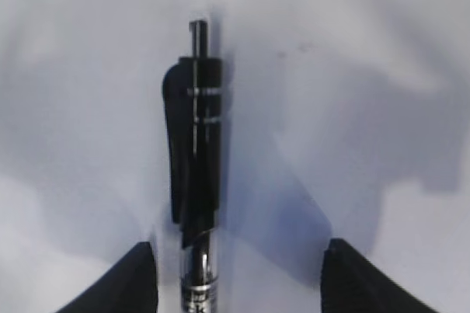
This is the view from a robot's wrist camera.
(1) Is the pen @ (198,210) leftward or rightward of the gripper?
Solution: left
